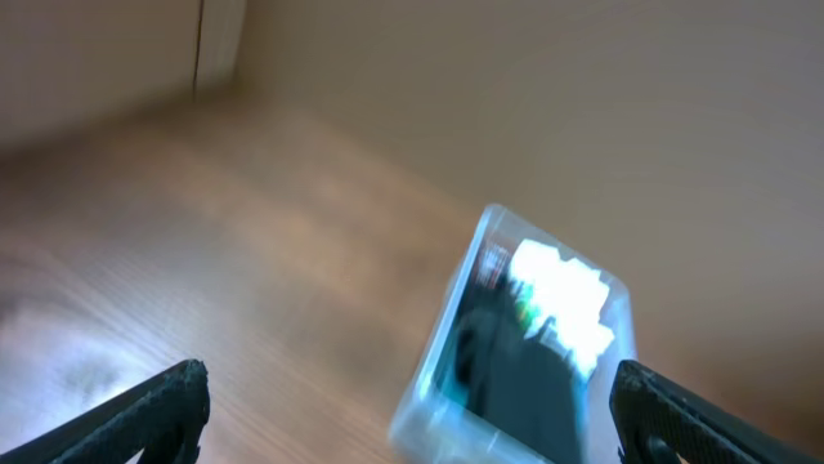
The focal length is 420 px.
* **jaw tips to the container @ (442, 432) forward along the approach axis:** 22.5 cm
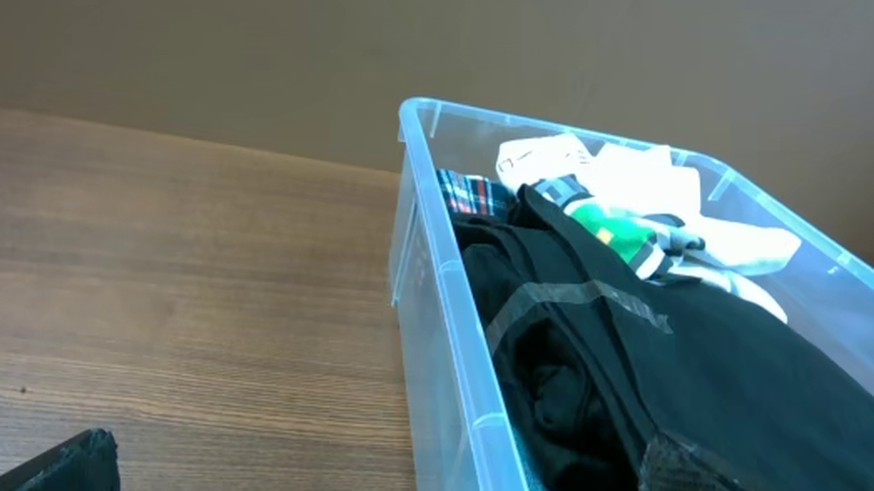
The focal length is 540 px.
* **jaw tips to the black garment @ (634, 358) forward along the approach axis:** 9.1 cm
